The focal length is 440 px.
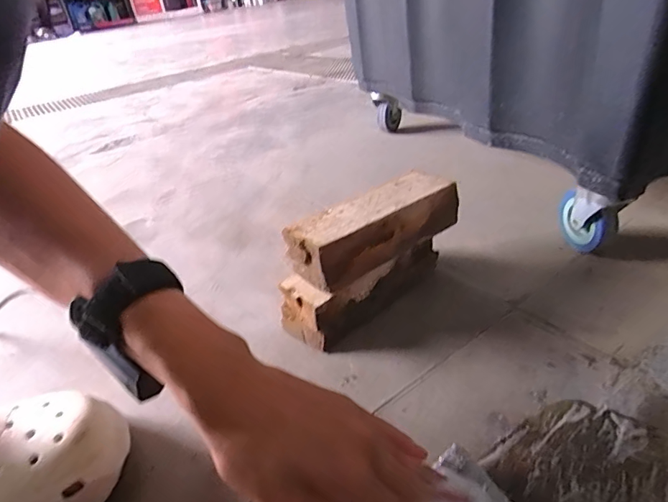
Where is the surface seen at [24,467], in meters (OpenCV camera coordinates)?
(-0.205, 0.143, 0.290)

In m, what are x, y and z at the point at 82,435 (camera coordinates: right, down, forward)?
(-0.176, 0.129, 0.308)

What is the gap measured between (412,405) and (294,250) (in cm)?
16.6

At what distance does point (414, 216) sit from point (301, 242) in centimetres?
11.8

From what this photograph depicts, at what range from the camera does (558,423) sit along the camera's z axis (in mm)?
328

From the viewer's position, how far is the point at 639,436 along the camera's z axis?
1.011 ft

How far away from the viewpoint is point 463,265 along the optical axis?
1.664ft

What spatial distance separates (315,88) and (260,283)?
38.20 inches

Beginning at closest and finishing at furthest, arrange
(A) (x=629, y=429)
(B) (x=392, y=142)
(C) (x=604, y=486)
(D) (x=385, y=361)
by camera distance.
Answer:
1. (C) (x=604, y=486)
2. (A) (x=629, y=429)
3. (D) (x=385, y=361)
4. (B) (x=392, y=142)

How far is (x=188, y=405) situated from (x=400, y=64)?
2.024 ft

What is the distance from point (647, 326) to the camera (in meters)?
0.392

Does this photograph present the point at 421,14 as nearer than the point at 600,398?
No

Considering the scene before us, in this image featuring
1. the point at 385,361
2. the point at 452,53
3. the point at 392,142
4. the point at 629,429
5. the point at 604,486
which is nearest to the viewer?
the point at 604,486

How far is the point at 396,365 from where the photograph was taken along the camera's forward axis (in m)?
0.390

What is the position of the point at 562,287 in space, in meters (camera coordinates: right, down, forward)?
(0.237, 0.038, 0.454)

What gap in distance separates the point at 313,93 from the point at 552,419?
1.151 m

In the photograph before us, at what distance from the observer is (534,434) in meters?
0.323

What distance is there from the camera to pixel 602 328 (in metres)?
0.399

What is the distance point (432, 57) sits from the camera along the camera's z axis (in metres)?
0.607

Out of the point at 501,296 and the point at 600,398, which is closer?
the point at 600,398

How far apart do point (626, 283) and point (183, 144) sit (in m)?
0.913

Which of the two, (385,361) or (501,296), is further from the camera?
(501,296)

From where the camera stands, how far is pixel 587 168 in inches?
16.34
